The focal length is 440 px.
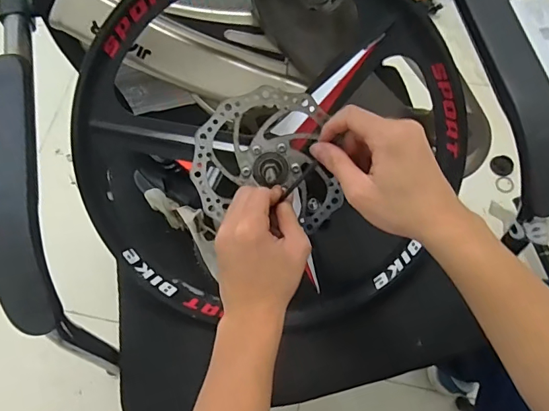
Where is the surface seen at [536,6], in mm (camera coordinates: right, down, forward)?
(693, -525, 1164)

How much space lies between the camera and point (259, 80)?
50.6cm

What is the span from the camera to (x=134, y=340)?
1.801ft

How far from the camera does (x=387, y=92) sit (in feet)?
1.586

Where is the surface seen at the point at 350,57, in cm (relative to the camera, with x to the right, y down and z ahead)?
(7.7, -15.0, 44.8)

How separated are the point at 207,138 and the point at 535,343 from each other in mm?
320

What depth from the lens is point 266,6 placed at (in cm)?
46.9

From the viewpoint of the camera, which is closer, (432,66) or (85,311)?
(432,66)

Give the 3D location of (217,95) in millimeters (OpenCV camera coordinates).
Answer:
(-67, -128, 512)

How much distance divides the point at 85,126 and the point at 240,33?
0.199 m

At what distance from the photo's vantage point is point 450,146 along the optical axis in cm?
46.9

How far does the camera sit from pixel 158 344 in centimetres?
55.3

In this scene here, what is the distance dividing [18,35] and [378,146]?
0.422 meters

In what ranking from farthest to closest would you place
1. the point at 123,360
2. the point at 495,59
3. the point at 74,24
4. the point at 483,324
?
the point at 123,360
the point at 74,24
the point at 495,59
the point at 483,324

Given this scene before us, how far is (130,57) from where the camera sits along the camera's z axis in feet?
1.599

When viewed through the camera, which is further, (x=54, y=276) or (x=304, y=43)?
(x=54, y=276)

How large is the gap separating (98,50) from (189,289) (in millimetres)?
277

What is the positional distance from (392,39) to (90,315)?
0.900 meters

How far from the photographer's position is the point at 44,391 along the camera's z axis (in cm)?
94.9

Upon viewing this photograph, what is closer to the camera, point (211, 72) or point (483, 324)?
point (483, 324)

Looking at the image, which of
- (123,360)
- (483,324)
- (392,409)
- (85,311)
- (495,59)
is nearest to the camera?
(483,324)

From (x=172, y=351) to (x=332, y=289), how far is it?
220mm

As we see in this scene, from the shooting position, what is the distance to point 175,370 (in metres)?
0.550
